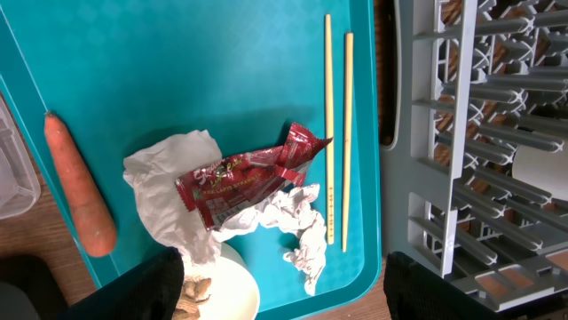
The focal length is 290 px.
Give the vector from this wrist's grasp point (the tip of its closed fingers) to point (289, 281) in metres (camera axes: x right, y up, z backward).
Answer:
(0.007, -0.110, -0.249)

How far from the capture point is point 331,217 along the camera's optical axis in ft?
1.06

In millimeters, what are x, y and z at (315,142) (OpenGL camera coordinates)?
(28, 17, -265)

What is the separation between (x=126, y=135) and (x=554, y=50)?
17.18 inches

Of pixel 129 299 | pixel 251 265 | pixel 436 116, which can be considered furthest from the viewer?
pixel 251 265

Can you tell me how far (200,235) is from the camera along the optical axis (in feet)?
0.78

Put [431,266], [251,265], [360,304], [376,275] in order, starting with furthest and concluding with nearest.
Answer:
[360,304] > [376,275] > [251,265] > [431,266]

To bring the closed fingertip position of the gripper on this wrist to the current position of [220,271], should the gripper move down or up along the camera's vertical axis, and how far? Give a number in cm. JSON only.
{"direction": "down", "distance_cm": 8.0}

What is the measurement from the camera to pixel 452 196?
22.9cm

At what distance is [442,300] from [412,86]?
211 mm

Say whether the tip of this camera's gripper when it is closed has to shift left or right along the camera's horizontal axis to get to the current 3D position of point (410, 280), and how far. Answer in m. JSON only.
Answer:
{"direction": "right", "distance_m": 0.037}

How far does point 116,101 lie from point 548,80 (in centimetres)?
36.8

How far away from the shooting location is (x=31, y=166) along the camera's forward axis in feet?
0.80

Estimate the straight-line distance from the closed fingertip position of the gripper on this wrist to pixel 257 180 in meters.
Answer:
0.17

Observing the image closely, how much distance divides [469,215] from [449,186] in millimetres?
169

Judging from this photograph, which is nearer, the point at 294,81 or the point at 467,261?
the point at 294,81

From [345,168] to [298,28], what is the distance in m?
0.15

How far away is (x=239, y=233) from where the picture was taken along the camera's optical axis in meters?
0.27

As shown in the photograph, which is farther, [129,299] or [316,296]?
[316,296]

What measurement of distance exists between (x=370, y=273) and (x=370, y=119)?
195 millimetres

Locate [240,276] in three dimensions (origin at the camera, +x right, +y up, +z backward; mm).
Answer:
(-46, -118, -293)

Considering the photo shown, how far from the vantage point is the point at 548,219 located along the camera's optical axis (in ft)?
1.06

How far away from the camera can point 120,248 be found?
0.28 meters

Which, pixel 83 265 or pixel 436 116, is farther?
pixel 83 265

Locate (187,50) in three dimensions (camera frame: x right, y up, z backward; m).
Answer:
(-0.082, 0.093, -0.242)

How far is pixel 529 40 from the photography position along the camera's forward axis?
286mm

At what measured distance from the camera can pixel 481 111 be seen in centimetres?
31.5
